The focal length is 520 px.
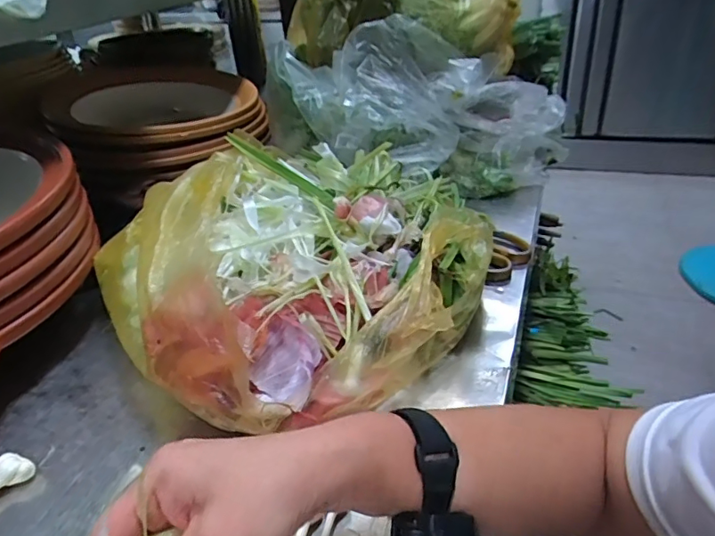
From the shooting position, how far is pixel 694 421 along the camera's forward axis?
0.962 feet

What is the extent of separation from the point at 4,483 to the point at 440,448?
1.105ft

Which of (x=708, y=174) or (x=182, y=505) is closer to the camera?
(x=182, y=505)

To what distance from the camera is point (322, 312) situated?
443 mm

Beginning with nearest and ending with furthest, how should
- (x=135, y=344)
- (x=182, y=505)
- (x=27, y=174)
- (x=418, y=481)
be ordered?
(x=182, y=505) → (x=418, y=481) → (x=135, y=344) → (x=27, y=174)

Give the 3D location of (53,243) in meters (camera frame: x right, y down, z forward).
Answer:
(-0.318, -0.026, 0.545)

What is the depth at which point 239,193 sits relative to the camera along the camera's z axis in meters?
0.58

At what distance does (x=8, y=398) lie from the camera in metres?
0.52

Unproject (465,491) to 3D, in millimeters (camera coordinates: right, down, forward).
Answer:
(62, 129, 300)

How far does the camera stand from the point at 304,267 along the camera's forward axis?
0.45 meters

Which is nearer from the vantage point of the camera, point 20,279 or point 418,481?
point 418,481

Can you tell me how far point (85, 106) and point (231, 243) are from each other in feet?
2.19

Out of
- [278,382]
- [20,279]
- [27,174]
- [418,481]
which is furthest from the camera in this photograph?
[27,174]

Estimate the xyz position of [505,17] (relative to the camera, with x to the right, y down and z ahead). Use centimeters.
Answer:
(22.5, -38.2, 79.2)

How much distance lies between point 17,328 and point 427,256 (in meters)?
0.39

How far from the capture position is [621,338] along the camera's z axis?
5.346ft

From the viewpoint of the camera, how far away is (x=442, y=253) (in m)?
0.50

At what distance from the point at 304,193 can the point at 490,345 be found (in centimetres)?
24.7

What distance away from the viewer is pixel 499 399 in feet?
1.46

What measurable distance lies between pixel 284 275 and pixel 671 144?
263.4 cm

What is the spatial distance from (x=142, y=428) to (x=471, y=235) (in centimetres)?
33.8

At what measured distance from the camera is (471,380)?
46.1cm

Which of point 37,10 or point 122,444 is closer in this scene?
point 122,444
